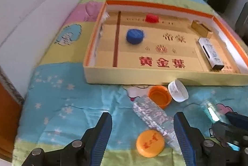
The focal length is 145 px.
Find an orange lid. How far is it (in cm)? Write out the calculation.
Position in the image: (159, 96)
Endpoints: (151, 87), (170, 103)
Size in pixels = sqrt((170 - 151)^2 + (103 - 87)^2) = 25 px
Physical size: about 3.2 cm
Distance = focal length * physical size / size in pixels = 145 * 3.2 / 25 = 18.6 cm
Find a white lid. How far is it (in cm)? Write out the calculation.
Position in the image: (178, 90)
Endpoints: (172, 81), (183, 101)
Size in pixels = sqrt((183 - 172)^2 + (101 - 81)^2) = 23 px
Physical size: about 3.0 cm
Distance = focal length * physical size / size in pixels = 145 * 3.0 / 23 = 18.9 cm
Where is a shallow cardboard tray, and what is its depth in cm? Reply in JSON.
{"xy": [168, 78], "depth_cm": 19.1}
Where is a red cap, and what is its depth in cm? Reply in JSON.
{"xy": [152, 18], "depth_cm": 30.6}
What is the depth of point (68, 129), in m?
0.14
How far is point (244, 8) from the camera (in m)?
1.33
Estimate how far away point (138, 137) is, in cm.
14.5
